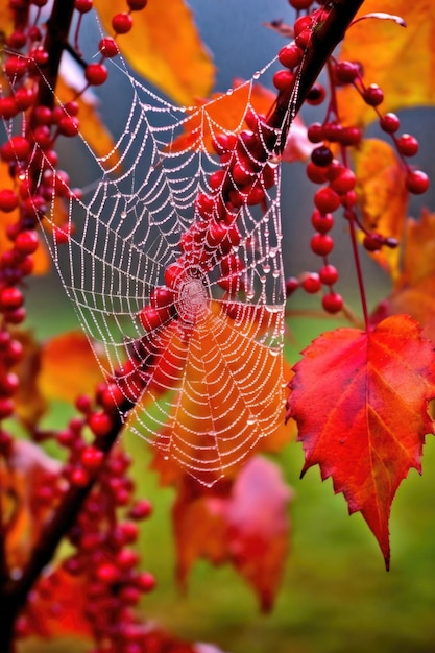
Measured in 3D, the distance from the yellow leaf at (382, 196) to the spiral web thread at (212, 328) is 0.127 m.
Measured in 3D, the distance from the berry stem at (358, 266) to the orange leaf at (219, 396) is 0.182 m.
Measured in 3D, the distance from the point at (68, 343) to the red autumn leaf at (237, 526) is 0.163 m.
